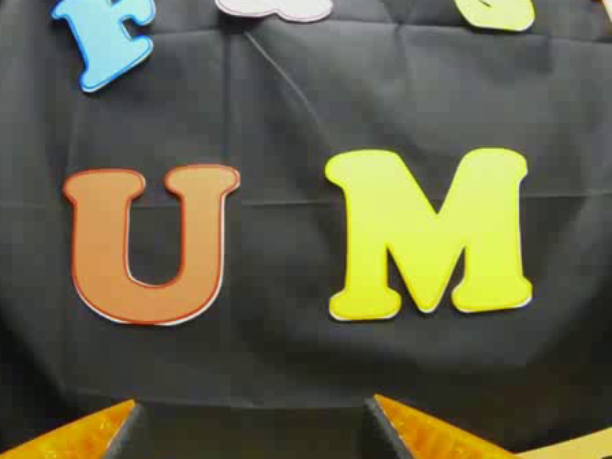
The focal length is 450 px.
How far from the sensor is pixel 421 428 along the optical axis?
122mm

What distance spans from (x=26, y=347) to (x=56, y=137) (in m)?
0.445

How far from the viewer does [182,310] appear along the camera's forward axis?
2.151ft

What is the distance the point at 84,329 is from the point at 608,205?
0.929 metres

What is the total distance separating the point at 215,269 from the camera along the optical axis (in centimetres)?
66.4

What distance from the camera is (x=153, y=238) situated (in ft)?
2.202

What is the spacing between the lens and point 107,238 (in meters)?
0.669

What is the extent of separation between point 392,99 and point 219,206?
0.348 m

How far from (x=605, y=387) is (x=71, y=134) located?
112.0 cm

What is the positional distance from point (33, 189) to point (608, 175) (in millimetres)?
1025

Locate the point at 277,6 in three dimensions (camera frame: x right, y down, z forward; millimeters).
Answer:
(-42, -464, 705)

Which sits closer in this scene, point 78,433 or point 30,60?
point 78,433

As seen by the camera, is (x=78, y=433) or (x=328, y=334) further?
(x=328, y=334)

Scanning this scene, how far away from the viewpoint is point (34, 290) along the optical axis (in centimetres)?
65.0

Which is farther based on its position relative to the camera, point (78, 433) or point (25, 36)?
point (25, 36)

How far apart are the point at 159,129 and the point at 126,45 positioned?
219 millimetres

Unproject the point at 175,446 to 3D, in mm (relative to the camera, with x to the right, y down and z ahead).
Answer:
(-214, 424, 641)

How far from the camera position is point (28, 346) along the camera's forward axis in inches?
25.05

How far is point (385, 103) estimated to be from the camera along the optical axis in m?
0.684

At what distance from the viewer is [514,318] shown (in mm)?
644

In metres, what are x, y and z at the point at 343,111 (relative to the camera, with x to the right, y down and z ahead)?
(0.063, -0.216, 0.683)
